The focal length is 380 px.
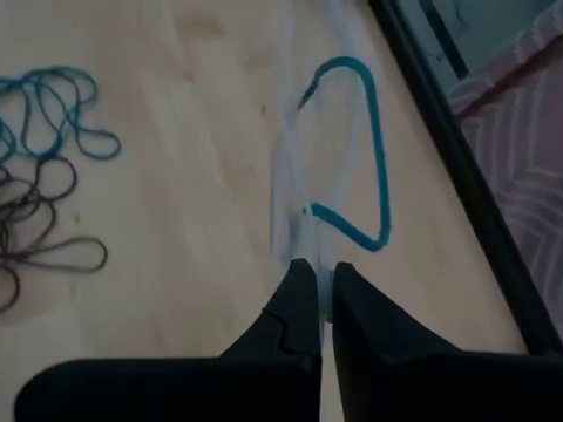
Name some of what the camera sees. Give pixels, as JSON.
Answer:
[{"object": "clear crinkly plastic bag", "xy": [306, 154]}]

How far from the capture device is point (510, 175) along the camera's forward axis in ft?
3.151

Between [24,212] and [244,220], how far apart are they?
155mm

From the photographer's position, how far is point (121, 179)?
28.6cm

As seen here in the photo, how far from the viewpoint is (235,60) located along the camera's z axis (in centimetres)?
34.5

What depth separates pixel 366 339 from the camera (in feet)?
0.204

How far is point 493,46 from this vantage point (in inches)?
59.43

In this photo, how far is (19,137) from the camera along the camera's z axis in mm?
274

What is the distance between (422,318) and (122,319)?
237 millimetres

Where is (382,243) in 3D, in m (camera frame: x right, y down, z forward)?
(0.088, 0.028, 0.330)

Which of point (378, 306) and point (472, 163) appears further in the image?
point (472, 163)

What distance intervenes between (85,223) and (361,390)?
256 millimetres

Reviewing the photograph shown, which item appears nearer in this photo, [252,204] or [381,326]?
[381,326]

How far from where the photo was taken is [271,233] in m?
0.306

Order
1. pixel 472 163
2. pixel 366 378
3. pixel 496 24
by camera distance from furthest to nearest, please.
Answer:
pixel 496 24 → pixel 472 163 → pixel 366 378

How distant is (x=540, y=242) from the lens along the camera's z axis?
955 millimetres

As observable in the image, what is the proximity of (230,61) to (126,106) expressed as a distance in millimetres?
101

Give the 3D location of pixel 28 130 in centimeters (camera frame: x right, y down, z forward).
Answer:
(-18.6, -5.9, 27.7)
